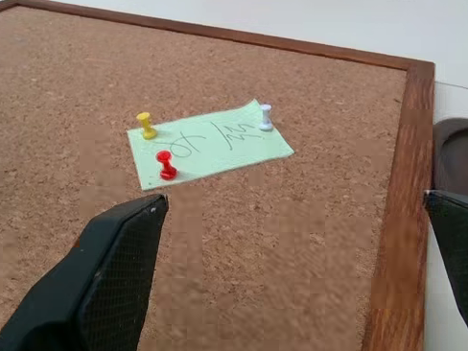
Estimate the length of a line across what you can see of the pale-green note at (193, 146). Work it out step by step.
Physical size ~ 6.8 cm
Edges: (134, 161), (261, 130)
Size in the image = sqrt((261 - 134)**2 + (161 - 130)**2) = 131 px
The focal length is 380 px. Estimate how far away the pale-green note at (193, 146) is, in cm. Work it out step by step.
Depth = focal length * physical size / size in the image = 380 * 6.8 / 131 = 19.7 cm
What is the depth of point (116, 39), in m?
0.295
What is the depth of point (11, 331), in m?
0.053
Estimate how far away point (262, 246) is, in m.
0.145
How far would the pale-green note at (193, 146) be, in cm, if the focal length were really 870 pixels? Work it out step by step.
Depth = focal length * physical size / size in the image = 870 * 6.8 / 131 = 45.2 cm
